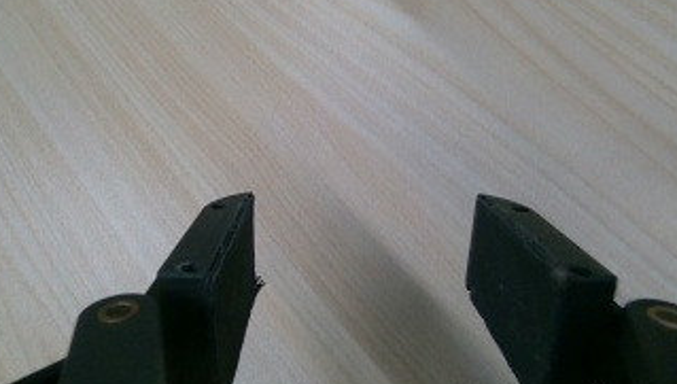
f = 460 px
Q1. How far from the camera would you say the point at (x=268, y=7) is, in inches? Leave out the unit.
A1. 6.9

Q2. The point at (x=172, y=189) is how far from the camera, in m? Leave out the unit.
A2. 0.156

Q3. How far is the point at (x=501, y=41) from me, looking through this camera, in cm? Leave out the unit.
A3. 16.2

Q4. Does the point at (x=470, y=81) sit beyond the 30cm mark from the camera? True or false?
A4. false

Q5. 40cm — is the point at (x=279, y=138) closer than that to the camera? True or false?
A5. true

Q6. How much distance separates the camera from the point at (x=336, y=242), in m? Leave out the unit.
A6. 0.146

